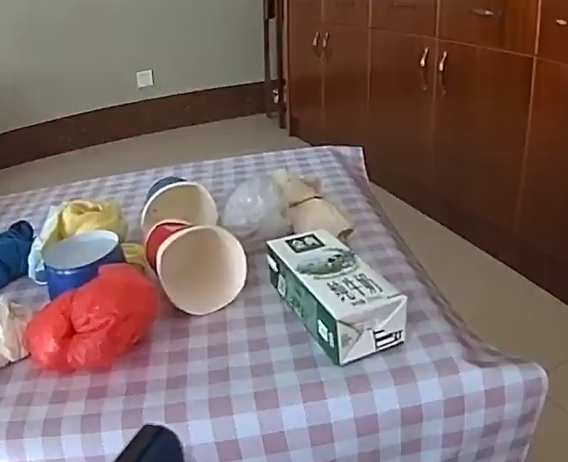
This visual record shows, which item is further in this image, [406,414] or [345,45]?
[345,45]

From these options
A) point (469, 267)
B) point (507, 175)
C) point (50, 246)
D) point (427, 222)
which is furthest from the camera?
point (427, 222)

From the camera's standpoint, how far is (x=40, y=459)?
0.30 meters

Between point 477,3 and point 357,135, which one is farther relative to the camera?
point 357,135

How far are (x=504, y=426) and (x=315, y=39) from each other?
2.02 meters

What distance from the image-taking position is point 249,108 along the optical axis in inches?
119.00

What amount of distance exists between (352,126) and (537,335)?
116.3 centimetres

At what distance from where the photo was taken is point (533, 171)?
3.791ft

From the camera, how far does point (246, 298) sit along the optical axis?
0.43 meters

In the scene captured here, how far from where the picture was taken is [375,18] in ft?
5.48

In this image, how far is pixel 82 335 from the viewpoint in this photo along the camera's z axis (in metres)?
0.35

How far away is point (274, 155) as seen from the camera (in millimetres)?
778

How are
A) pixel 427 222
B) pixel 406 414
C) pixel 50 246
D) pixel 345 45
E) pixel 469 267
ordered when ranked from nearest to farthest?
1. pixel 406 414
2. pixel 50 246
3. pixel 469 267
4. pixel 427 222
5. pixel 345 45

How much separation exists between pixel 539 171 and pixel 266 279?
0.92 m

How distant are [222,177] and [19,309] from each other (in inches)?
14.28

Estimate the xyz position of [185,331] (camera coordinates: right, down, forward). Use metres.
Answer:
(-0.077, 0.074, 0.402)

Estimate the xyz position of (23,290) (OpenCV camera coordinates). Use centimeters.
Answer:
(-26.2, 5.2, 48.9)

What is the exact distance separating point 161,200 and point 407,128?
4.174ft

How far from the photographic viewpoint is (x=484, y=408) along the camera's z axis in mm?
324

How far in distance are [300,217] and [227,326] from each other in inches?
5.71

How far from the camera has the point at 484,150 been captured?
1.31 meters

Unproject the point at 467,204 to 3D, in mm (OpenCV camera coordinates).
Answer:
(506, -78, 1434)

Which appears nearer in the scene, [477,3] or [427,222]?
[477,3]
